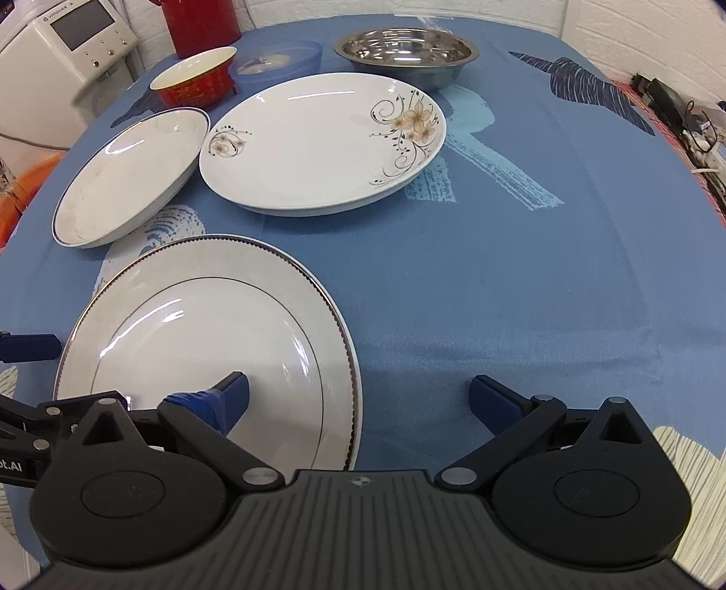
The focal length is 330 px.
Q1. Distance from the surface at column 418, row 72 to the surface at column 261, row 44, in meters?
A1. approx. 0.378 meters

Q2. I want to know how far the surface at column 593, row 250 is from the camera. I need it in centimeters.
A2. approx. 18.6 centimeters

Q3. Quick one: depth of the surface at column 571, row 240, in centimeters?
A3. approx. 19.1 centimeters

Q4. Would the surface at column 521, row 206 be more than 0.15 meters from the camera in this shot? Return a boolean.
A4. true

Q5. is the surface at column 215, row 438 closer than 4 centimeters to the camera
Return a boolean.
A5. false

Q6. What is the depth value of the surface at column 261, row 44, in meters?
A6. approx. 0.443 meters

